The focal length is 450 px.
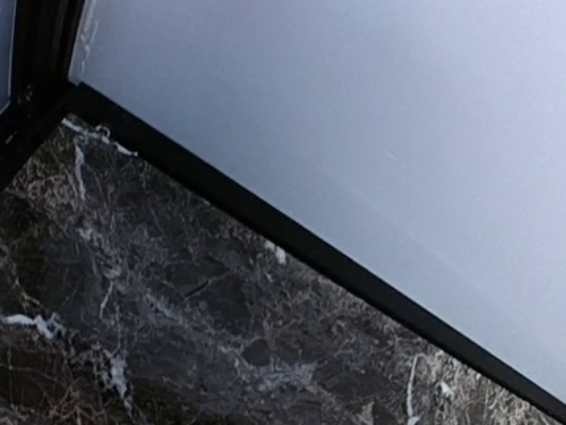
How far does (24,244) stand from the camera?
202 millimetres

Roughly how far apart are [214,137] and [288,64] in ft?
0.25

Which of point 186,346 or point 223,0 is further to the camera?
point 186,346

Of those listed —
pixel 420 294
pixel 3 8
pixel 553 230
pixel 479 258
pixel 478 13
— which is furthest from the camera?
pixel 420 294

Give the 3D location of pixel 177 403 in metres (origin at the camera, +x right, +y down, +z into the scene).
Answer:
(-0.053, 0.096, 0.211)

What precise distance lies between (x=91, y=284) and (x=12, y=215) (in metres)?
0.06

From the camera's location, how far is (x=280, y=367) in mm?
248

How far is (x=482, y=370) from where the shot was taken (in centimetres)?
34.0

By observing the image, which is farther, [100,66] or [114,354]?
[100,66]

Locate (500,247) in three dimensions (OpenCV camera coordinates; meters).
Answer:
(0.139, 0.022, 0.265)

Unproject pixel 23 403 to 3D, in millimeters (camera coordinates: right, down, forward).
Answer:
(-120, 88, 172)

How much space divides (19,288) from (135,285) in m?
0.06

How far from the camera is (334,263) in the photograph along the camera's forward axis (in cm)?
31.0

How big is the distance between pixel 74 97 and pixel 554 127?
27.9cm

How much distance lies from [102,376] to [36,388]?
0.110ft

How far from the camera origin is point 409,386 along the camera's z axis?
28.9cm

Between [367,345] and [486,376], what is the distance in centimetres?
13.9

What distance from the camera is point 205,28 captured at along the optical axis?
217mm

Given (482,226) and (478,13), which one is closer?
(478,13)

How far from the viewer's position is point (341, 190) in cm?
27.5

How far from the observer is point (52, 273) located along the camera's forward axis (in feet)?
0.67

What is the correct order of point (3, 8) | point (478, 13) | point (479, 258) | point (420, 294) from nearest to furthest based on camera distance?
1. point (478, 13)
2. point (3, 8)
3. point (479, 258)
4. point (420, 294)

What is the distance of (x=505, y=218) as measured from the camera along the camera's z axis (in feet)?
0.81
